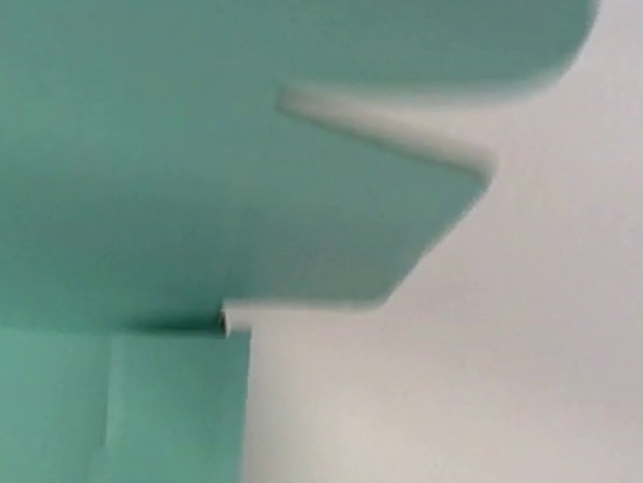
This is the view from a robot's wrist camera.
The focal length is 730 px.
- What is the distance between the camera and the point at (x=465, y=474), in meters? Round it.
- 0.23 meters from the camera.
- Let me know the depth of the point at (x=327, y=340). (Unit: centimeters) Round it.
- It's roughly 23 centimeters from the lens.
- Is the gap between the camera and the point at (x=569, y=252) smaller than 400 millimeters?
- yes
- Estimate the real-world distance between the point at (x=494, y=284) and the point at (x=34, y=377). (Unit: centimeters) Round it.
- Straight line: 15 centimeters.
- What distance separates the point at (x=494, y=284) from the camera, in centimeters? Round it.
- Close to 25 centimeters.
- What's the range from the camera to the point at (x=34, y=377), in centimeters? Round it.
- The camera is 21 centimeters from the point at (x=34, y=377).
